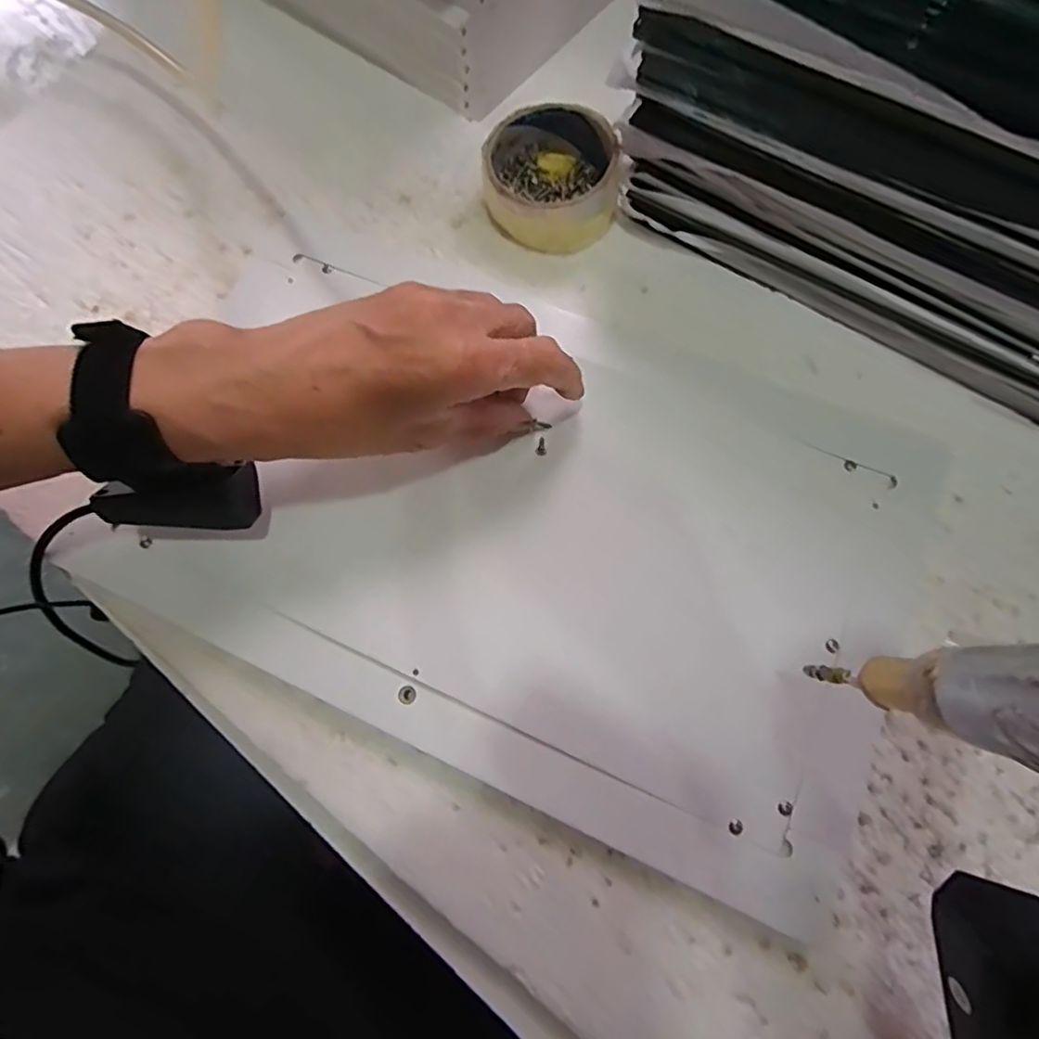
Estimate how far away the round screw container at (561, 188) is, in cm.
38.5
